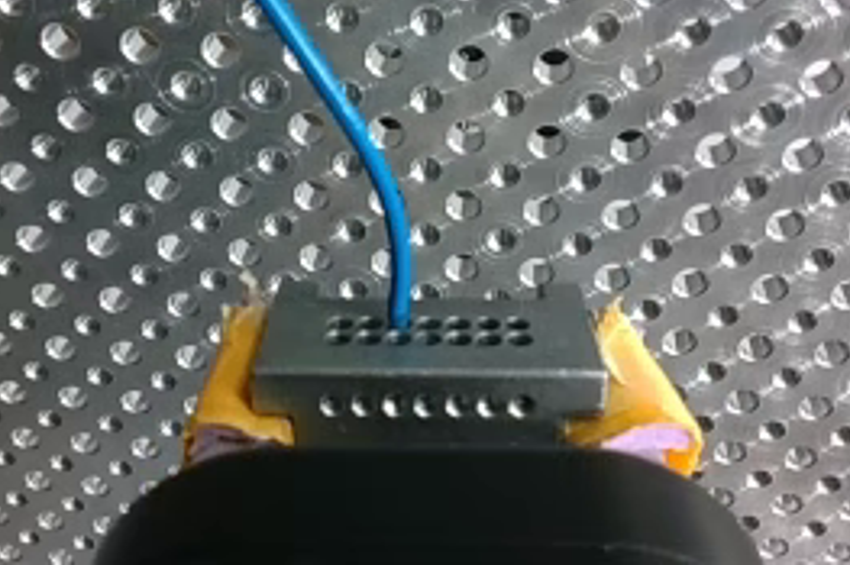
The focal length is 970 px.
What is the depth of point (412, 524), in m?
0.074
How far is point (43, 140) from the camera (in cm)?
26.0
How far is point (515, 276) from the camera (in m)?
0.263
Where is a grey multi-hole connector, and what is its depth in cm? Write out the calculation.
Location: (473, 379)
Edge pixels: (256, 364), (602, 364)
Size in the image = 602 - 256 = 346 px
Actual size ≈ 4.0 cm
Depth = focal length · actual size / size in the image = 970 · 4.0 / 346 = 11.2 cm
